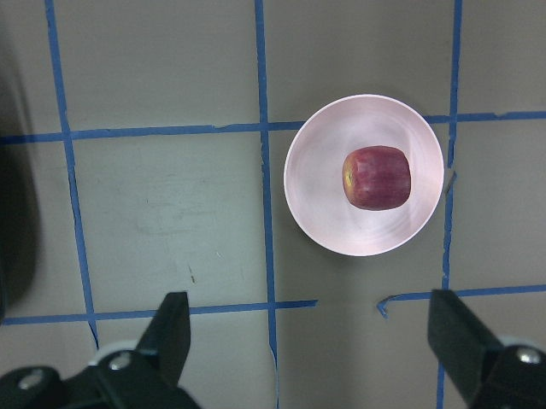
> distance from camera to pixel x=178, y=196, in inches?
19.7 inches
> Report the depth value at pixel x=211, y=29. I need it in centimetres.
46.5 centimetres
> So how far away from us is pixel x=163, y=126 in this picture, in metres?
0.484 metres
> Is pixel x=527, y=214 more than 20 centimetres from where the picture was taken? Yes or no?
yes
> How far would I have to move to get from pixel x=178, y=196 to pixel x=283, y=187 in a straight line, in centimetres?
13.2 centimetres
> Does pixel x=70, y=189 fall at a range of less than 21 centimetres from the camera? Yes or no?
no
